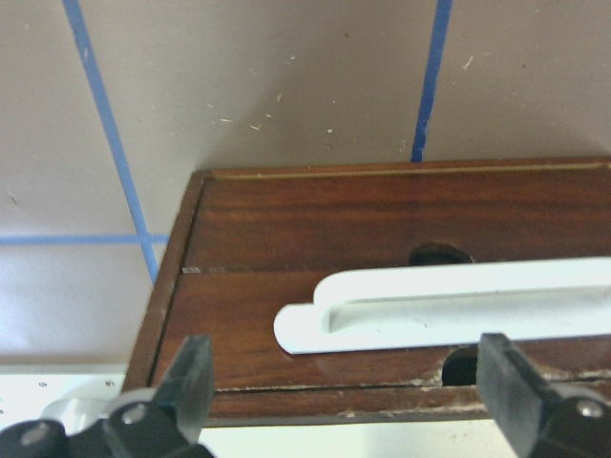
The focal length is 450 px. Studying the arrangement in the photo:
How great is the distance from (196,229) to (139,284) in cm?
18.0

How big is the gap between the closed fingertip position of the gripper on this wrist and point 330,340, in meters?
0.066

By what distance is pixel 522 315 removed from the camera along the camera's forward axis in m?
0.235

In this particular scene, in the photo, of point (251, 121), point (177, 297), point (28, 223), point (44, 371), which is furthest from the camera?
point (44, 371)

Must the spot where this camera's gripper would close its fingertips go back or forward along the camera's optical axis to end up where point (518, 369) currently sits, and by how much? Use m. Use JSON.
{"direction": "back", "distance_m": 0.044}

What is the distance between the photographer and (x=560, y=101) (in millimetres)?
333

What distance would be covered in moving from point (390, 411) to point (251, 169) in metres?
0.221

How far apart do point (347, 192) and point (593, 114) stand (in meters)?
0.199

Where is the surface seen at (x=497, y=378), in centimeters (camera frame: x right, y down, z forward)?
(5.2, 4.3, 12.6)

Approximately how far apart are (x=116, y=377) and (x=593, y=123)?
1.828 ft

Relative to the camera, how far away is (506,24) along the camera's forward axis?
29.6 cm

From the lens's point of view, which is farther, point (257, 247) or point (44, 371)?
point (44, 371)

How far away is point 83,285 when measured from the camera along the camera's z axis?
1.462ft

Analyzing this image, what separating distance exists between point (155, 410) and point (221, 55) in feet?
0.858

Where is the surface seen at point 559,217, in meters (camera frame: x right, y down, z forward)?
(0.173, -0.008, 0.312)

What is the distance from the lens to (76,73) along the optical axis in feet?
1.020

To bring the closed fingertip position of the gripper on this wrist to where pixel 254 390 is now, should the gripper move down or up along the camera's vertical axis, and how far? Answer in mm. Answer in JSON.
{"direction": "down", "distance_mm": 39}

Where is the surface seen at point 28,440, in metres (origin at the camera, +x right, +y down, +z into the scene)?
(-0.057, 0.042, 0.089)

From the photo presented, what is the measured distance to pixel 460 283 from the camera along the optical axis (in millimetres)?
220

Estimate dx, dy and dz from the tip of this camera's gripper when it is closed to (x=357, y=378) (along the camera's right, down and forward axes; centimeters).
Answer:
(1.0, 3.4, 5.7)

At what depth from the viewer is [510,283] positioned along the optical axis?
22.4cm

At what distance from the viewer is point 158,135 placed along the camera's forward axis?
343 mm

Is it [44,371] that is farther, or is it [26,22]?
[44,371]

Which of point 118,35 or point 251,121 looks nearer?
point 118,35

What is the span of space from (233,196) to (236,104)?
67 millimetres

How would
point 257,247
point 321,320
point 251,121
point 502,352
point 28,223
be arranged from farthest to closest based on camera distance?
point 28,223
point 251,121
point 257,247
point 321,320
point 502,352

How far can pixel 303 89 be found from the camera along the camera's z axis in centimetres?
32.1
